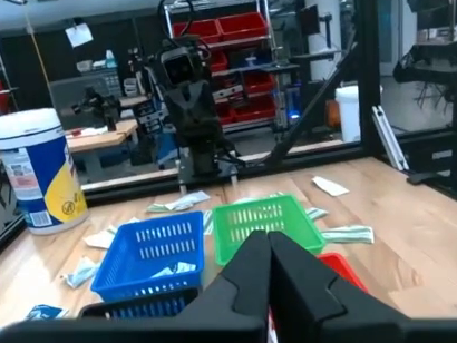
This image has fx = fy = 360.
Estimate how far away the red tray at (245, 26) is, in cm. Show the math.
True size ≈ 42.4 cm
Edge pixels: (221, 30), (264, 23)
Size in pixels = √((264 − 221)² + (30 − 23)²) = 44 px
Depth = focal length × true size / size in pixels = 360 × 42.4 / 44 = 346.9 cm
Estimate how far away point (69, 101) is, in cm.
253.7
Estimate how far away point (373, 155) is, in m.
0.763
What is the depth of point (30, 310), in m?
0.417
